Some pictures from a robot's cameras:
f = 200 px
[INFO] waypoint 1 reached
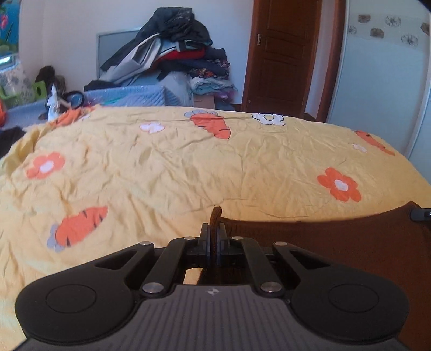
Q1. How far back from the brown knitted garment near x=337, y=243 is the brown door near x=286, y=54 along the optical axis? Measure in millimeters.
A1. 1848

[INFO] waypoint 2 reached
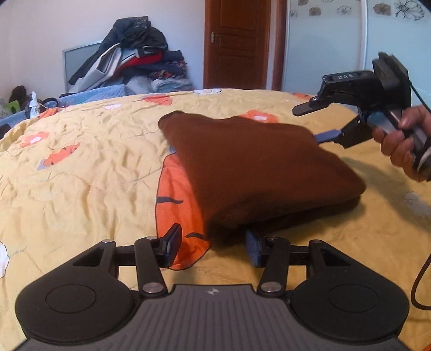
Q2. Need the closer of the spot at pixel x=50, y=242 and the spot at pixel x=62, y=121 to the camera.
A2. spot at pixel x=50, y=242

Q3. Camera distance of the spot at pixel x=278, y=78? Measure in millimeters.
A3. 1524

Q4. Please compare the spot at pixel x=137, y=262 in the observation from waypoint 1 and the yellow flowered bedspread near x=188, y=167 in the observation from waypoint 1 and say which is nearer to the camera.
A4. spot at pixel x=137, y=262 in the observation from waypoint 1

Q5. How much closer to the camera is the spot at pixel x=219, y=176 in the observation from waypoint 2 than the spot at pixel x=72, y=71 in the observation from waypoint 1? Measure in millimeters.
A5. 1665

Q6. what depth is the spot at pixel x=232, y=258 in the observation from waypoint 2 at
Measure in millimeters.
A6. 159

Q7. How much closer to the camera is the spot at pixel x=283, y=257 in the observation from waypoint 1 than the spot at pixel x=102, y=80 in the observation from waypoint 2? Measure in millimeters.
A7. 1399

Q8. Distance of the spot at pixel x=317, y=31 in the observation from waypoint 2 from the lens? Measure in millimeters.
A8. 933

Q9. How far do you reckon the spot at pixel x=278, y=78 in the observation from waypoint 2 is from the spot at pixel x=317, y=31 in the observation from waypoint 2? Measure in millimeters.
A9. 616

